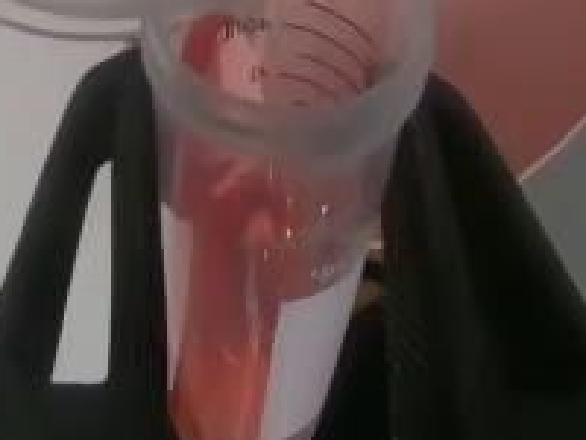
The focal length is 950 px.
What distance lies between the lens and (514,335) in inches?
3.51

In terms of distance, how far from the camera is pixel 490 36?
29.3 cm

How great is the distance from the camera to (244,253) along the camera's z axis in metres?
0.12

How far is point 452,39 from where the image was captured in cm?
29.5

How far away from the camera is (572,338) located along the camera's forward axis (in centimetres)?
8.8
